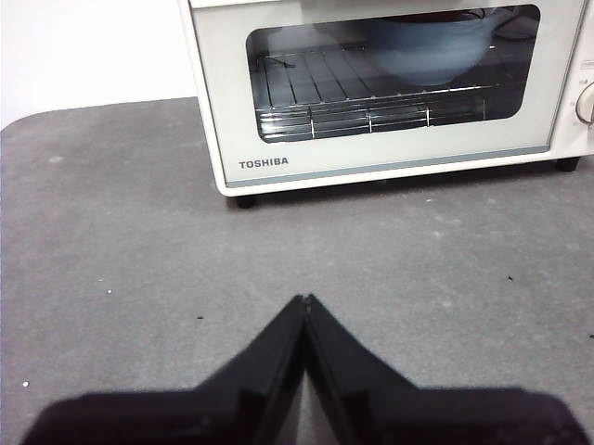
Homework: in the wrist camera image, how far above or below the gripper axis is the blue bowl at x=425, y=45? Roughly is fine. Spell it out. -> Three inches up
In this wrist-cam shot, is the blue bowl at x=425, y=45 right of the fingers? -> Yes
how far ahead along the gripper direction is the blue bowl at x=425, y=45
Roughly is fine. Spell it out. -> Nine inches
